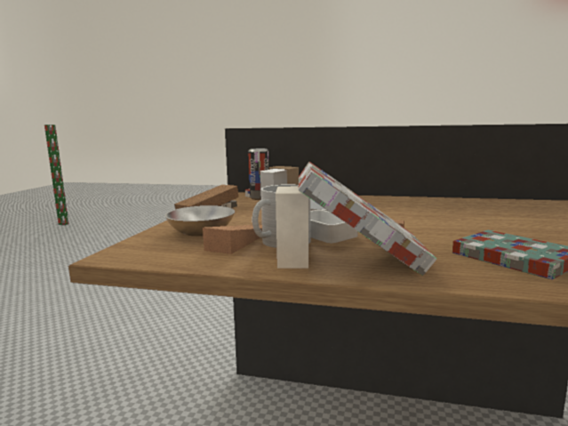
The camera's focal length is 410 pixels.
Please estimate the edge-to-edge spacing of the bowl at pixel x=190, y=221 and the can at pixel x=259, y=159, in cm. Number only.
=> 26.3
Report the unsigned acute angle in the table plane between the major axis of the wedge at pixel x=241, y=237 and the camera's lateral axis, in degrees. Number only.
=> 66
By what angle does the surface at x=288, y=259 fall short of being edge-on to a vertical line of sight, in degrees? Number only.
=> 0
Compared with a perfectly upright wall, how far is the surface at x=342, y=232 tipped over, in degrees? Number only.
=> 0
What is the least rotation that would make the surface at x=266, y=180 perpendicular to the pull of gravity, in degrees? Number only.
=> 90
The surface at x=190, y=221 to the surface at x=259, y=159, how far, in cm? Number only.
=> 40.1
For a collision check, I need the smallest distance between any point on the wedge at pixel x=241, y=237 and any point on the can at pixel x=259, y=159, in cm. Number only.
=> 26.4
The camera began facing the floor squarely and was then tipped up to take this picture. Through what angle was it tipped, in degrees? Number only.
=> 77
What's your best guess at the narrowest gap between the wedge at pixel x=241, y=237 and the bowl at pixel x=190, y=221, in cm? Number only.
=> 1.4
